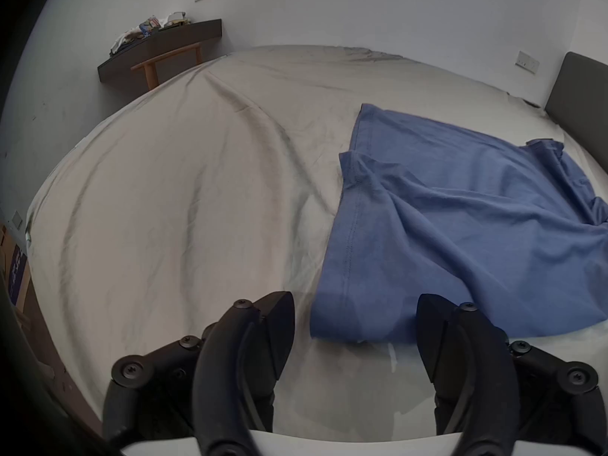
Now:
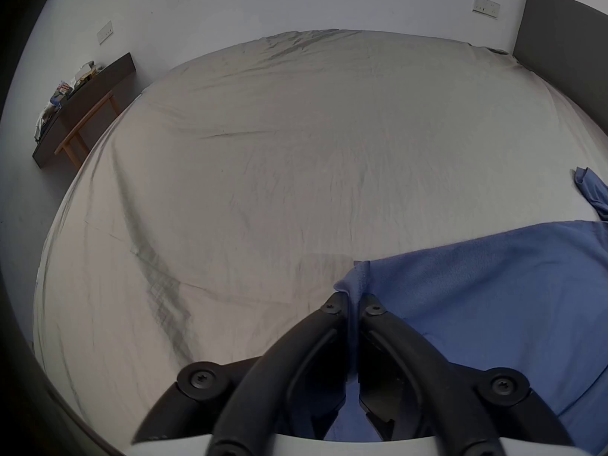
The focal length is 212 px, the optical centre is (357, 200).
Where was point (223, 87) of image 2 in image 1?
[314, 66]
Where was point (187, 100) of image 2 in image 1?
[283, 66]
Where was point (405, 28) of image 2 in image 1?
[456, 68]
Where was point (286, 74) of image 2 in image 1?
[364, 72]
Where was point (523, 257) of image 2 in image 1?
[506, 179]
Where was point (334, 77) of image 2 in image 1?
[398, 82]
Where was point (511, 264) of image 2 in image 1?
[497, 177]
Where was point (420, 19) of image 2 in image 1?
[469, 64]
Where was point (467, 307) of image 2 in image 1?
[467, 179]
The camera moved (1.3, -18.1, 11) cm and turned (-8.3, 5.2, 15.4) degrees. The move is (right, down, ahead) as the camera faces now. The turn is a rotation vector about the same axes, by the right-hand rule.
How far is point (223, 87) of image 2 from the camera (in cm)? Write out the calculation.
Same point in image 1: (314, 66)
Lens distortion: too large to triangulate
Depth ≈ 40.1 cm
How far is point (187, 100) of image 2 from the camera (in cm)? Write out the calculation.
Same point in image 1: (283, 66)
Lens distortion: too large to triangulate
Depth ≈ 38.1 cm
